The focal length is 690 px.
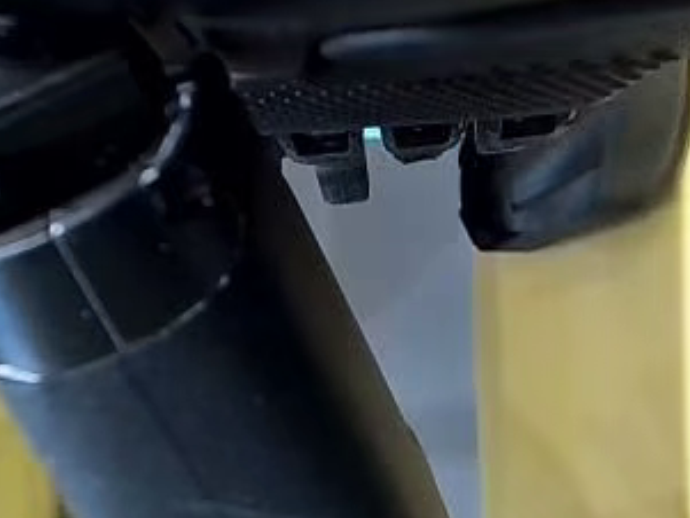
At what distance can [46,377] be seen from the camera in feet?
0.187

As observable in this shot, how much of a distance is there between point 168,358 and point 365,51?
3.0 centimetres

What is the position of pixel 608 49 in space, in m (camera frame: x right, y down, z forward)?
(0.023, -0.018, 0.061)

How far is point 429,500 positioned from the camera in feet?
0.235

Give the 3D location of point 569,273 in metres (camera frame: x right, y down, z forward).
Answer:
(0.141, 0.010, 0.434)

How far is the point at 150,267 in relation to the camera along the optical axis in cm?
5.5

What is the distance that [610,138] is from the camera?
337 mm

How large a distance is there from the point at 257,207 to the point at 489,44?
24 millimetres

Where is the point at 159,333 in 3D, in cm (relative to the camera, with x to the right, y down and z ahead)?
(-1.5, 0.6, 5.6)

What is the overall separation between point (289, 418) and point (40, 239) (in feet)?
0.083

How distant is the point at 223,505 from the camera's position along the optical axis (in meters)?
0.062

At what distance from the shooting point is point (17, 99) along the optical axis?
55 millimetres

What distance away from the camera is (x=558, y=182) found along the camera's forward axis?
39.6cm

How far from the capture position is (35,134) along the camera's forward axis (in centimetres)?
5.6

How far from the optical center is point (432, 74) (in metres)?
0.064
